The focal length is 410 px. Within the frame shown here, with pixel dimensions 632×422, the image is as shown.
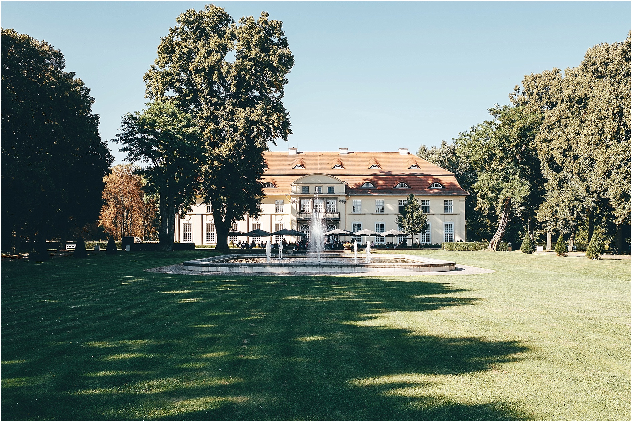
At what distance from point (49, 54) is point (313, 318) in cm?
2989

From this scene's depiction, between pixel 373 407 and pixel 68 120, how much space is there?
29.5 meters

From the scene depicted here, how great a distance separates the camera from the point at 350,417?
4816mm

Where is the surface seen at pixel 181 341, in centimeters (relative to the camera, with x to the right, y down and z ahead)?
(-246, 239, 755)

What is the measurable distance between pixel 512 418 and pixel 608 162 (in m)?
35.8

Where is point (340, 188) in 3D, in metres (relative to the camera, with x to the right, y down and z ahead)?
(3.32, -3.07, 56.66)

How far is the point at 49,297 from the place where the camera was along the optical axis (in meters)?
12.2

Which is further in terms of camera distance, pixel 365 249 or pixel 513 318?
pixel 365 249

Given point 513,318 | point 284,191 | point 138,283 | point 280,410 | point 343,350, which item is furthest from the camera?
point 284,191

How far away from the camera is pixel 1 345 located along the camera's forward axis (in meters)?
7.09

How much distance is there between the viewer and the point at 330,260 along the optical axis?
2756cm

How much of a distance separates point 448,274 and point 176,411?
687 inches

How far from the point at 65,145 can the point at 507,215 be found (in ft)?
149

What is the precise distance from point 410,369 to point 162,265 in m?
21.7

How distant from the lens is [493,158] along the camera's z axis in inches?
1928

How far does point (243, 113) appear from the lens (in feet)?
119

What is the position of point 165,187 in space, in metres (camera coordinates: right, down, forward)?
(-12.84, -1.97, 35.34)

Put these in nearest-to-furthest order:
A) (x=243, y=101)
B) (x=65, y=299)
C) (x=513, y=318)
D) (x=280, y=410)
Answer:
(x=280, y=410), (x=513, y=318), (x=65, y=299), (x=243, y=101)

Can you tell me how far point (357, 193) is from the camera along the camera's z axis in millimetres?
57688

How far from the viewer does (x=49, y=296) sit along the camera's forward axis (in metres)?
12.4

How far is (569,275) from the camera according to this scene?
21.6 m

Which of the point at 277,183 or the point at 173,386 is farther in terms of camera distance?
the point at 277,183
